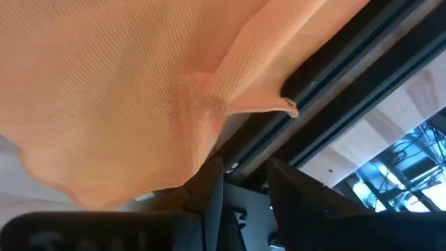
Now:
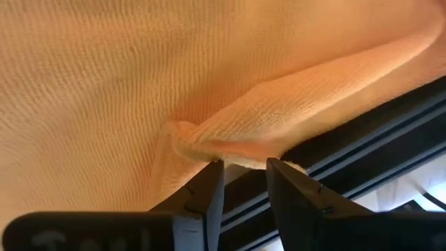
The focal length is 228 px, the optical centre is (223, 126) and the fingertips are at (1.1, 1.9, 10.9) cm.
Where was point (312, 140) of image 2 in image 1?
[310, 58]
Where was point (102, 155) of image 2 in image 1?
[141, 108]
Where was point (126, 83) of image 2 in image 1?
[143, 40]
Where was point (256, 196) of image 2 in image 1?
[272, 118]
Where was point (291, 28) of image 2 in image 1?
out of view
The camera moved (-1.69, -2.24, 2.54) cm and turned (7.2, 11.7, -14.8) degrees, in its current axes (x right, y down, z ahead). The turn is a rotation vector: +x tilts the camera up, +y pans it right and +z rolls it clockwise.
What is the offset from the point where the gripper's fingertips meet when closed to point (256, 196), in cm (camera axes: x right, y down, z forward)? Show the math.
Match in image 1: (272, 118)
Lens distortion: small
Without the rotation = (272, 118) rotated by (-7.2, -11.7, 14.8) degrees = (222, 153)
Shift in y = 153 - 196 = -43 px
Pixels from centre = 153 - 126 = 27 px
Depth = (focal length * move down - pixels from centre * move ahead) / shift = (228 * (-2.24) - 27 * 2.54) / (-43) = (-510.72 - 68.58) / (-43) = -579.3 / (-43) = 13.5 cm
Right of the camera = (x - centre x) * depth / focal length = (256 - 223) * 13.5 / 228 = 2.0 cm
Down from the camera = (y - centre y) * depth / focal length = (196 - 126) * 13.5 / 228 = 4.1 cm
From the fingertips = (right, down, depth) - fingertips = (2.0, 4.1, 13.5) - (1.1, 1.9, 10.9) = (0.9, 2.2, 2.6) cm
Between the fingers? no
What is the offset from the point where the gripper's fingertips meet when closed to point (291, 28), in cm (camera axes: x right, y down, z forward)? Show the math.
Match in image 1: out of view, so can't triangulate
Depth ≈ 10.1 cm
Right of the camera = (x - centre x) * depth / focal length = (291 - 223) * 10.1 / 228 = 3.0 cm
Down from the camera = (y - centre y) * depth / focal length = (28 - 126) * 10.1 / 228 = -4.3 cm
From the fingertips = (right, down, depth) - fingertips = (3.0, -4.3, 10.1) - (1.1, 1.9, 10.9) = (1.9, -6.2, -0.8) cm
Between the fingers? no
